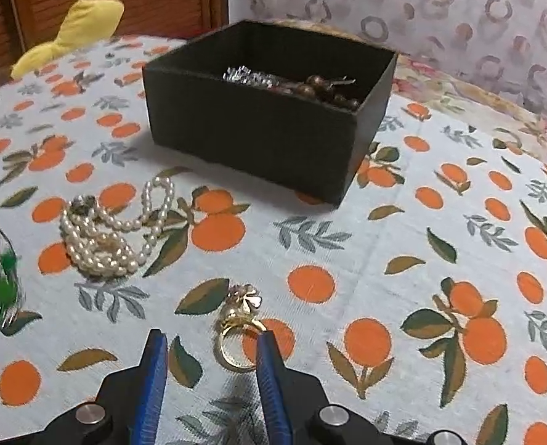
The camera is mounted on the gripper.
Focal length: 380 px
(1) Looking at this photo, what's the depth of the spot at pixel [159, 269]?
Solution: about 16.8 cm
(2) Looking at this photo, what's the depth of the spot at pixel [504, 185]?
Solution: about 24.4 cm
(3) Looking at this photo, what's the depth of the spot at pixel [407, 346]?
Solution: about 14.9 cm
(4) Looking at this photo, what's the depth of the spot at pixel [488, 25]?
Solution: about 152.2 cm
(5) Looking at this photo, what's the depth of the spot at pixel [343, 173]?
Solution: about 19.0 cm
